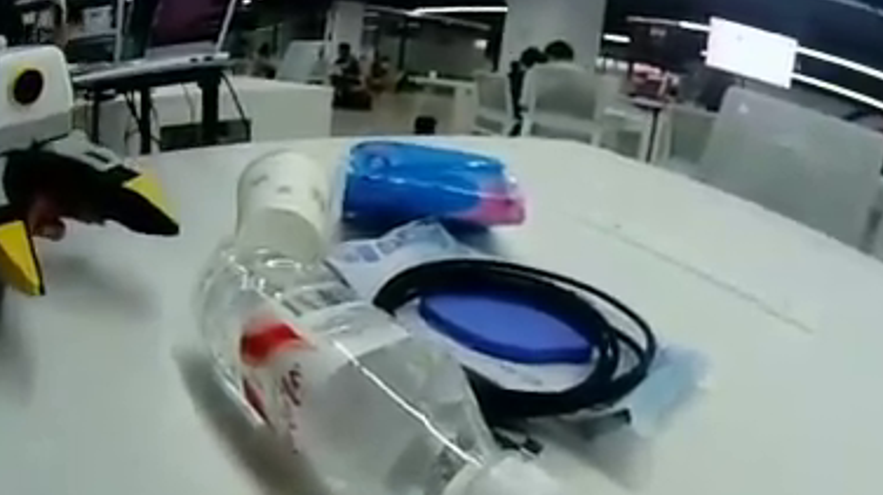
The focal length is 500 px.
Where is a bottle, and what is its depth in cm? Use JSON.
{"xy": [365, 395], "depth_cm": 14.2}
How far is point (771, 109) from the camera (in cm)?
92.8
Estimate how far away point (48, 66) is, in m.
0.21
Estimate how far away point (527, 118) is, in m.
2.85
